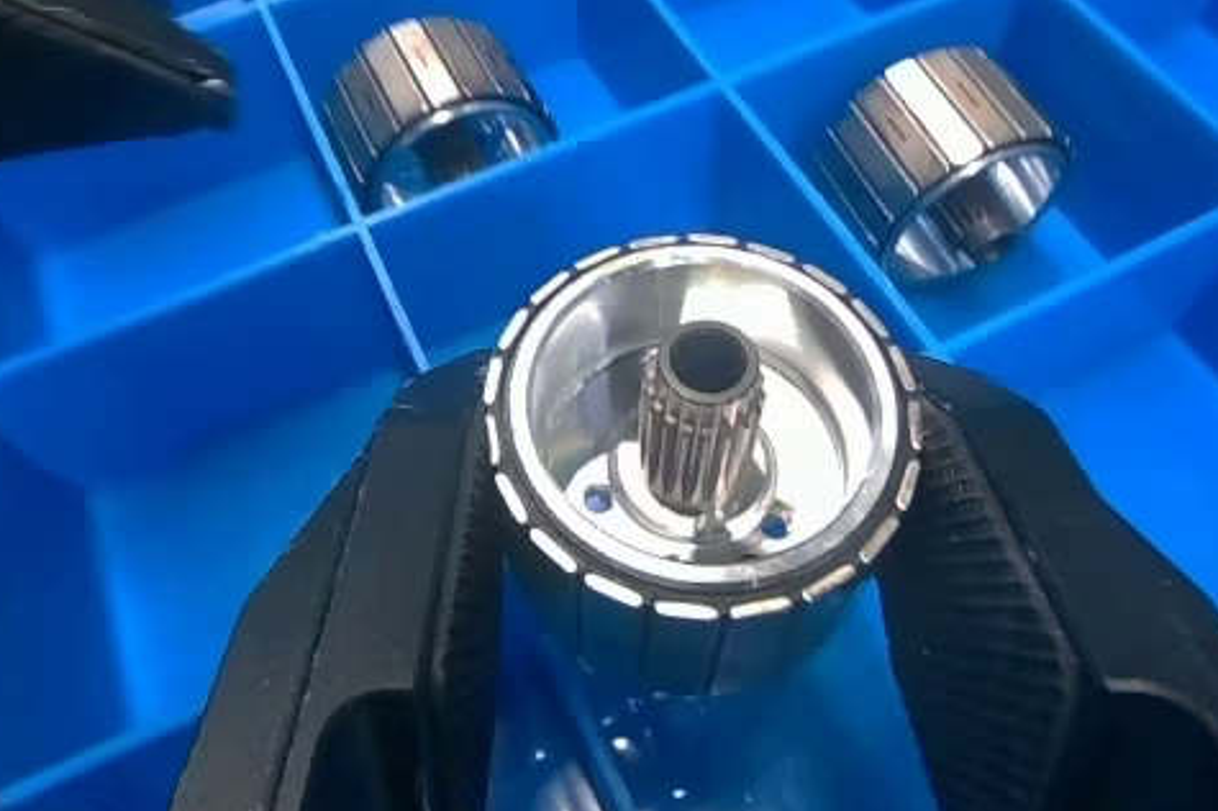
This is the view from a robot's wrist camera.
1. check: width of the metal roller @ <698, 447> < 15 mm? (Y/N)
N
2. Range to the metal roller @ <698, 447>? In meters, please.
0.079
